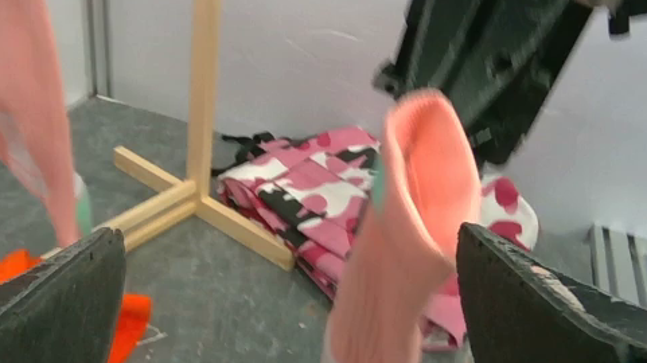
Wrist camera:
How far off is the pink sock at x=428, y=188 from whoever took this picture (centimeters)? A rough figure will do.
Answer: 19
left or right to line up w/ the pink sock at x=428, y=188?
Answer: right
